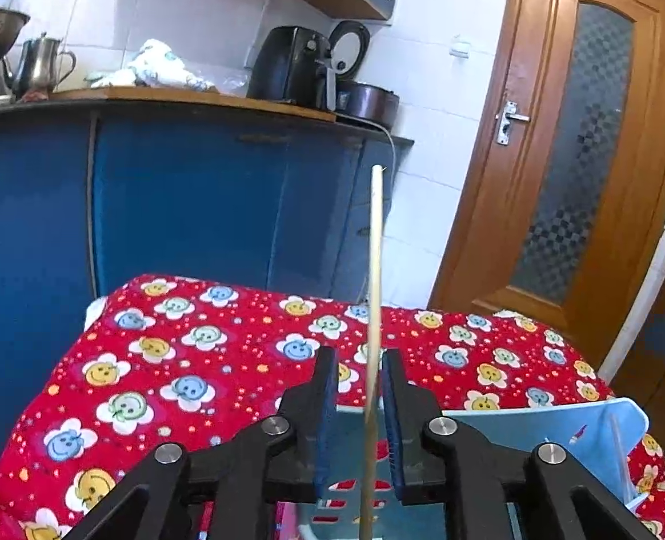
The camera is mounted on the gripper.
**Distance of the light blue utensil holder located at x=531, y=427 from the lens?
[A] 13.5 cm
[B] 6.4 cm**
[A]

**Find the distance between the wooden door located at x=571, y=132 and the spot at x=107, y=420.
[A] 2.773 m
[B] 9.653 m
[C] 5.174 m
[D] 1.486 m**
[D]

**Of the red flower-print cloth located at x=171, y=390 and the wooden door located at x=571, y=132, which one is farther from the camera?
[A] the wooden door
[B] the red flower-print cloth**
[A]

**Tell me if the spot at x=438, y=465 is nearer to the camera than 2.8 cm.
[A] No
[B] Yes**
[A]

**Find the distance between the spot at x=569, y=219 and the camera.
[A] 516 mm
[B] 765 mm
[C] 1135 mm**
[C]

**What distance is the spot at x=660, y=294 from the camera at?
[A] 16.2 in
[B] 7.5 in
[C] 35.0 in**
[C]

